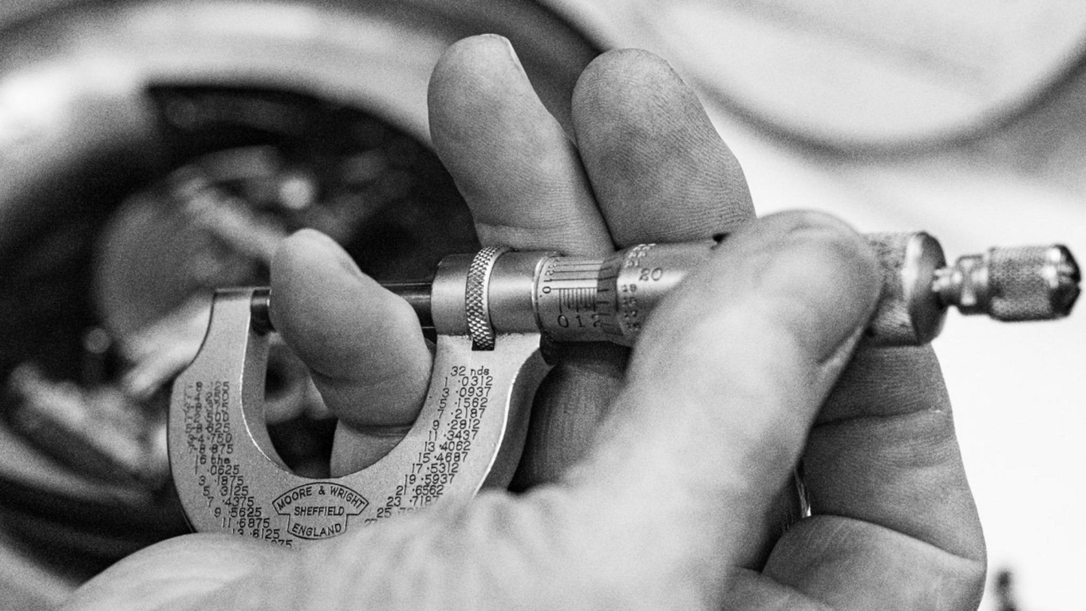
Measured in 3D, the distance from the shiny steel tool at x=508, y=369 to the knurled ring at x=480, y=297 is 1 cm.
The range from the camera to the knurled ring is 21 cm.
The distance from the camera to pixel x=667, y=413 is 17 cm.
Of pixel x=800, y=344 and the shiny steel tool, the one nearer the lens is pixel x=800, y=344.
Seen from the camera, pixel x=308, y=319 lies at a depth of 21 cm.
